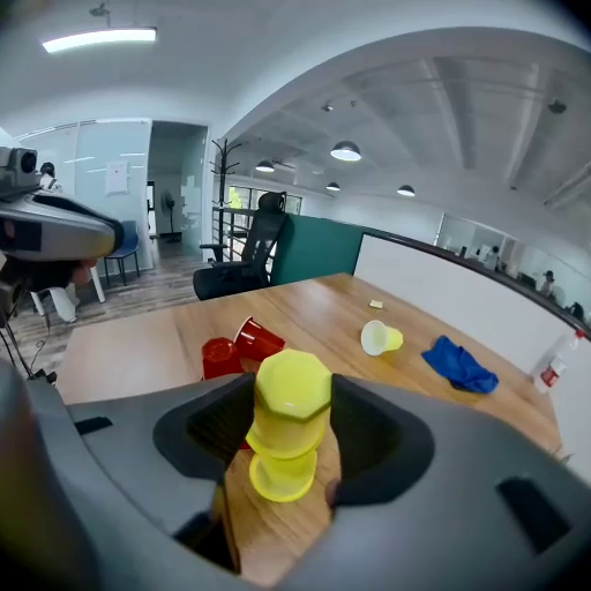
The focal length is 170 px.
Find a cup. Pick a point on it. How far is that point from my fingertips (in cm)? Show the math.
Where the fingertips would meet: at (281, 374), depth ≈ 10.7 cm
Cup: at (380, 337), depth ≈ 33.4 cm
Ahead = object depth - fingertip depth = 33.4 - 10.7 = 22.7 cm
Right of the fingertips ≈ 19.1 cm
Down from the fingertips ≈ 4.1 cm
Total distance = √(ahead² + right² + down²) = √(22.7² + 19.1² + 4.1²) = 29.9 cm
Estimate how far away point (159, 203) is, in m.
3.615
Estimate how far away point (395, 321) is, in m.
0.483
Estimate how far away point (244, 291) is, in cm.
118.7
